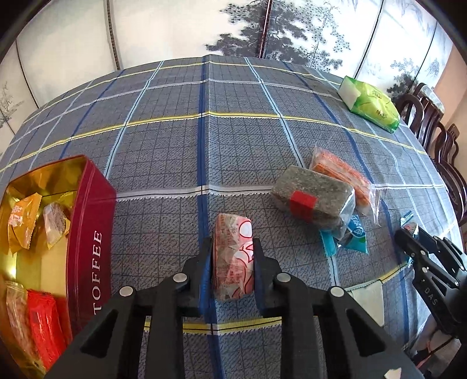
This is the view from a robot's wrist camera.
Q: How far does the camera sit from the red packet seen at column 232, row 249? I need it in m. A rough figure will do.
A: I'd say 0.10 metres.
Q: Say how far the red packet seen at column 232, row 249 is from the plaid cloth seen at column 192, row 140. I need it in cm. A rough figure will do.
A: They're about 13 centimetres apart.
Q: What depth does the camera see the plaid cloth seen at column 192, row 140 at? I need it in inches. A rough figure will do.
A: 7 inches, roughly.
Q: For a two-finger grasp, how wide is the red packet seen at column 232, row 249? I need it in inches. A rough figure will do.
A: Something like 1 inch.
